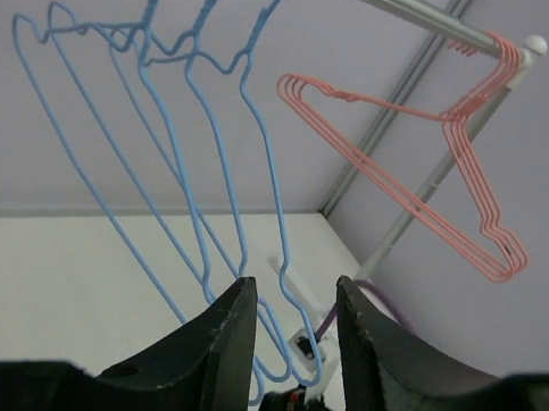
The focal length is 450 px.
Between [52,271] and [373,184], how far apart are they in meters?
0.773

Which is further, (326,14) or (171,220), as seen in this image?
(171,220)

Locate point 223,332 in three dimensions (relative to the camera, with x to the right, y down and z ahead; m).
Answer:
(-0.011, 0.028, 0.095)

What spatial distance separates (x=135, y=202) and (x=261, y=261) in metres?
0.294

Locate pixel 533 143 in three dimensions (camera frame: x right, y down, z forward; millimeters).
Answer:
(506, -121, 852)

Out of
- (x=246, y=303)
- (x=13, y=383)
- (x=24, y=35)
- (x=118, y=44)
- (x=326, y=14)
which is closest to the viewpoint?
(x=13, y=383)

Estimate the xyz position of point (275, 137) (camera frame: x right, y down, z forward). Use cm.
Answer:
(0.3, -15.1, 101.2)

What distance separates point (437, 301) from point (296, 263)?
33.7cm

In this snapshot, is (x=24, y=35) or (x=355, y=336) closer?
(x=355, y=336)

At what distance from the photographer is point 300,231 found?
3.720 ft

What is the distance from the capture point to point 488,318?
90.8cm

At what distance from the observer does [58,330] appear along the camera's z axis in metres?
0.656

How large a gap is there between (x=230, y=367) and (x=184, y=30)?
74.0cm

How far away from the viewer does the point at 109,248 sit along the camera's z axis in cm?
82.2

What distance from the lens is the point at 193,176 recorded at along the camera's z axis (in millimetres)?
970

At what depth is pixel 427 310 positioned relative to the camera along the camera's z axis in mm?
1019

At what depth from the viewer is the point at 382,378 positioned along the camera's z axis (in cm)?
6.7

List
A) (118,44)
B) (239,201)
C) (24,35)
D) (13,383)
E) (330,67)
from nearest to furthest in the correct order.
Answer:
(13,383) < (24,35) < (118,44) < (330,67) < (239,201)

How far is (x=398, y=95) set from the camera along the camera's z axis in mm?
1083

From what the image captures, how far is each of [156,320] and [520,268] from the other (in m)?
0.560

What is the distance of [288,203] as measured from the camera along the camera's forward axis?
1.201 meters

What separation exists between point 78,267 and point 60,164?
18.8 centimetres

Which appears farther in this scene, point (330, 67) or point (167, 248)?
point (330, 67)
